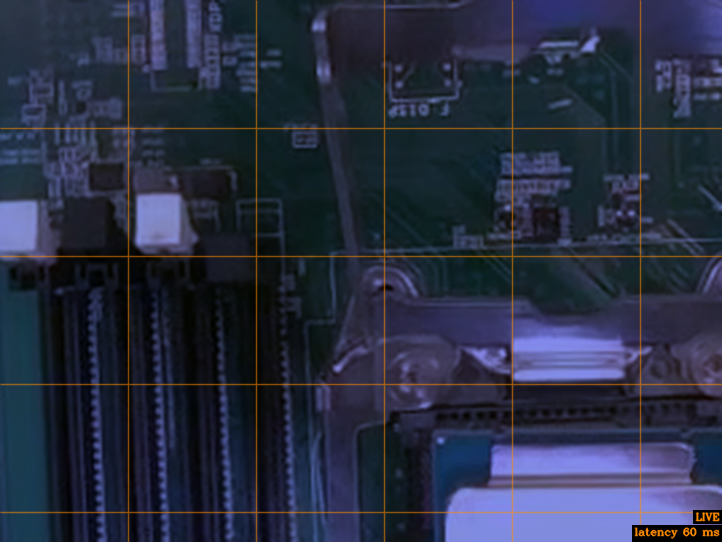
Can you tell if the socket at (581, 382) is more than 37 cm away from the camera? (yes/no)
no

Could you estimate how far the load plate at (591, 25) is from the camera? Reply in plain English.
It's about 11.3 cm away.

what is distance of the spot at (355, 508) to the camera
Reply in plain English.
Close to 16.9 cm.

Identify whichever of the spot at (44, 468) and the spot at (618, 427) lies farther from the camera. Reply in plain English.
Looks like the spot at (44, 468).

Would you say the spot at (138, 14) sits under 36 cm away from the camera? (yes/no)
yes

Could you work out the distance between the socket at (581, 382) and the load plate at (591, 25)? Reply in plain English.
~6.5 cm

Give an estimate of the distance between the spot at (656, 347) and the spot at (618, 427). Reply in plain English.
Approximately 1.7 cm.

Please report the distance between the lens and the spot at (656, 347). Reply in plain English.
The spot at (656, 347) sits about 15.7 cm away.

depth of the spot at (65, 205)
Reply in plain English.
15.6 cm from the camera.

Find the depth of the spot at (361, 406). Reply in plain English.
The camera is 16.6 cm from the spot at (361, 406).

